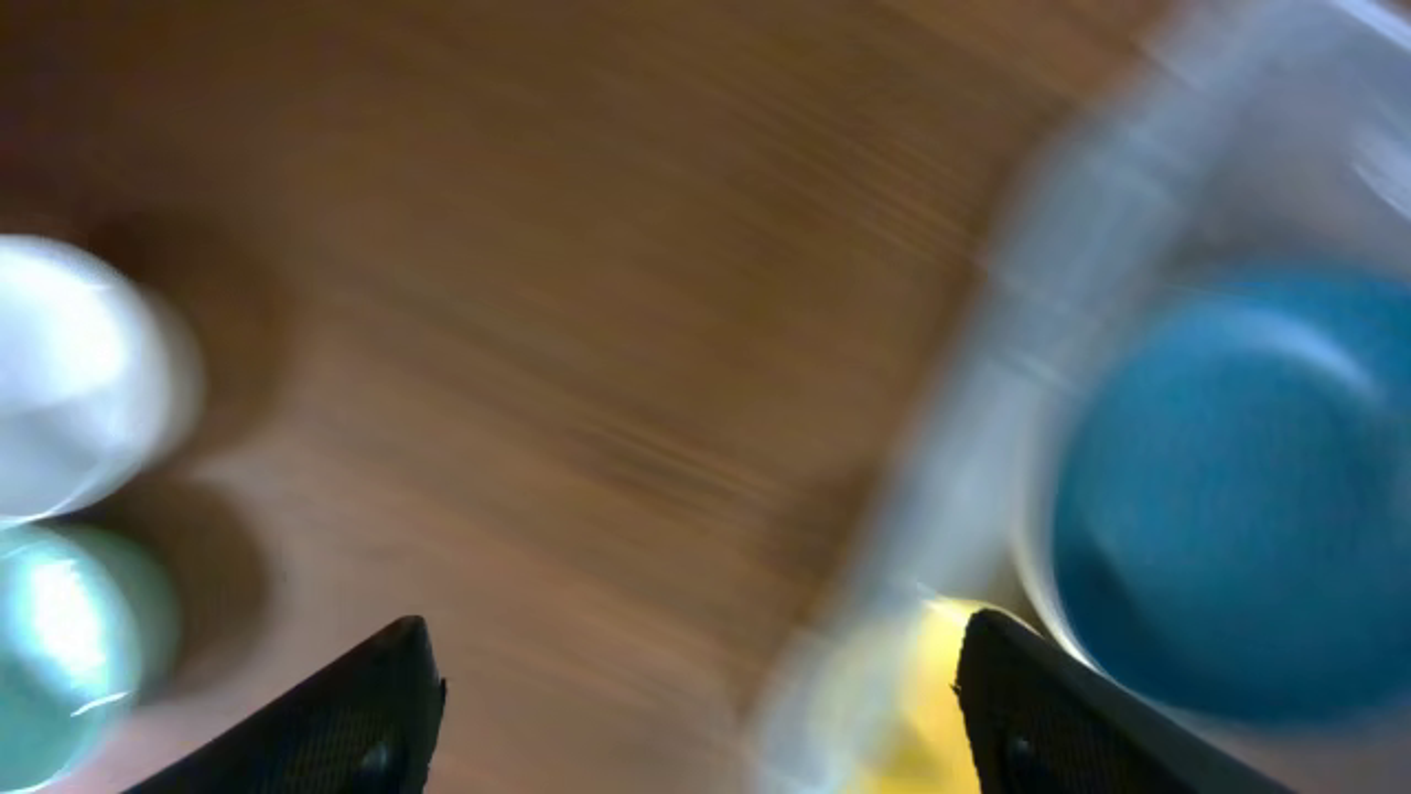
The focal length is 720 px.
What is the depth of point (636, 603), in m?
0.36
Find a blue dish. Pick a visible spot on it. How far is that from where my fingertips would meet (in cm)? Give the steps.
Where the fingertips would meet: at (701, 652), depth ~ 9.5 cm
Blue dish: at (1231, 499), depth ~ 34.9 cm
Forward = object depth - fingertip depth = 34.9 - 9.5 = 25.4 cm
Right of the fingertips ~ 25.8 cm
Down from the fingertips ~ 1.6 cm
Straight-line distance = sqrt(forward**2 + right**2 + down**2) = sqrt(25.4**2 + 25.8**2 + 1.6**2) = 36.2 cm
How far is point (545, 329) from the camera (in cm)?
35.6
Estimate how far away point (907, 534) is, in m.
0.37
